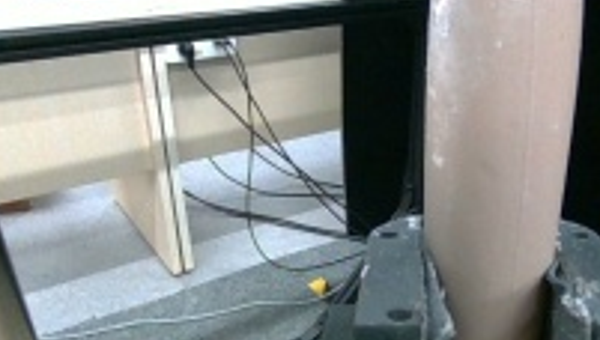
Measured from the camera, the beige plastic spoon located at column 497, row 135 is 0.08 m away.
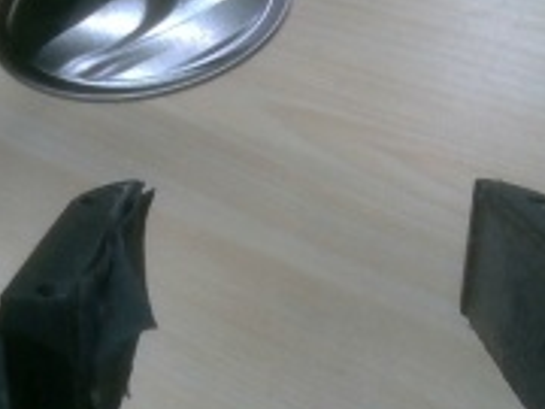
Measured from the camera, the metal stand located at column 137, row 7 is 0.30 m away.
